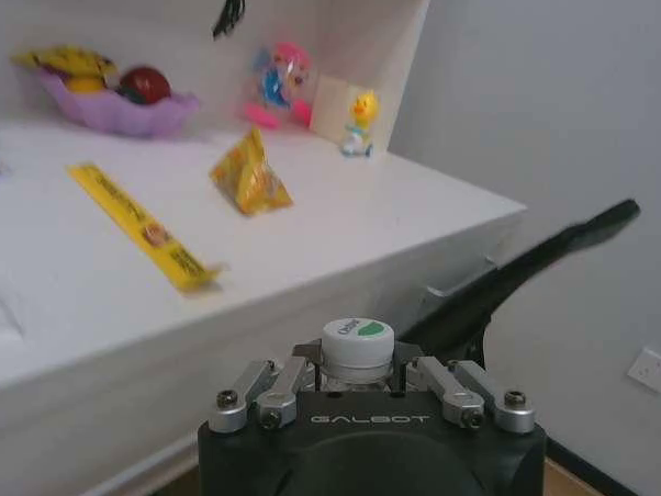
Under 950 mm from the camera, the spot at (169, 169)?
Yep
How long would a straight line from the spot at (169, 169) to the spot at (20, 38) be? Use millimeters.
Around 318 mm, point to point.
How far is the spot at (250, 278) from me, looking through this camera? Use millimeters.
I'd estimate 330 mm.
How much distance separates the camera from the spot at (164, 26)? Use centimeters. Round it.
73 cm.
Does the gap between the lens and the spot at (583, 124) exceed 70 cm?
Yep
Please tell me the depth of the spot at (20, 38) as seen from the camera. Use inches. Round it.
I'd say 24 in.
